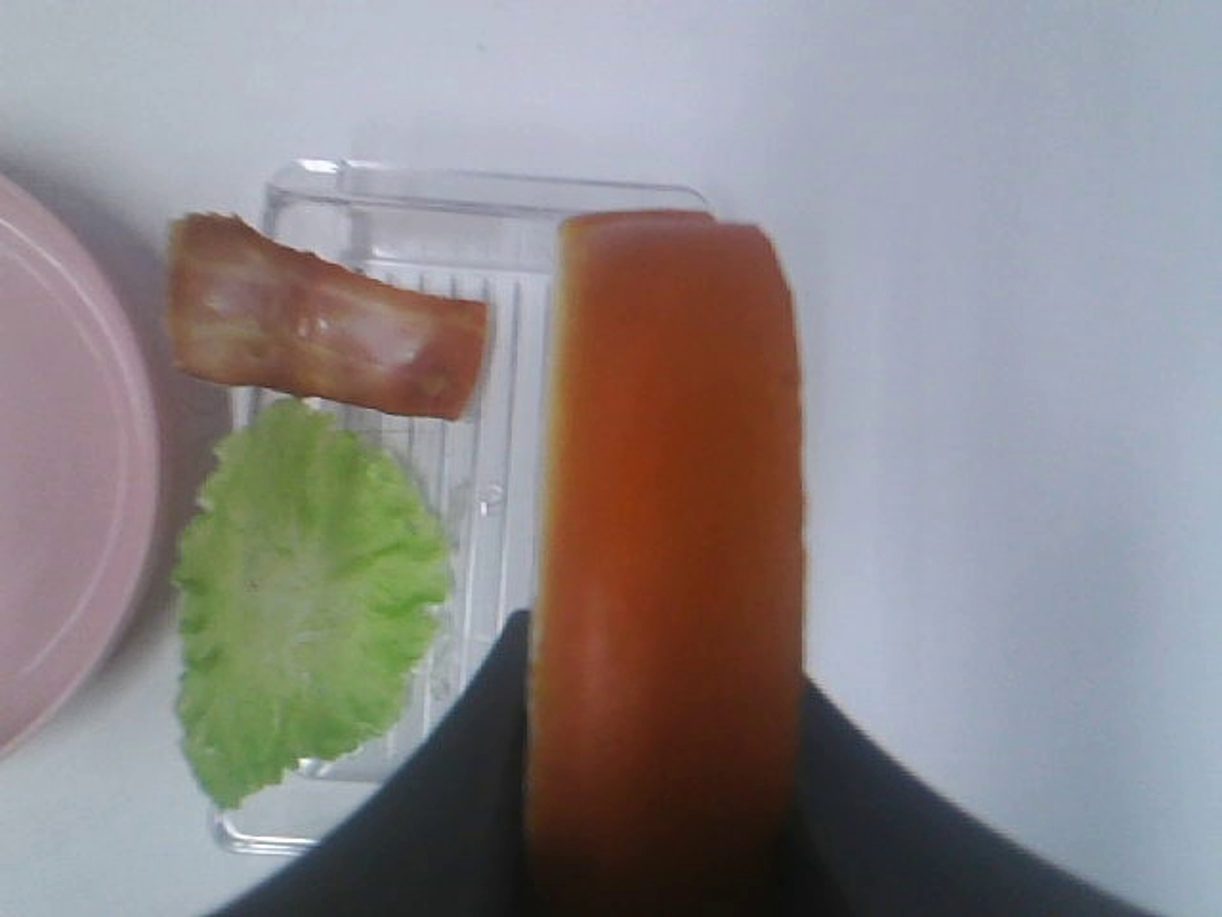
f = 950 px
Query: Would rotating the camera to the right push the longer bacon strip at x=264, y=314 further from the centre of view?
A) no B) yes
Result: B) yes
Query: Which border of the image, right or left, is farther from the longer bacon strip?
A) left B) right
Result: B) right
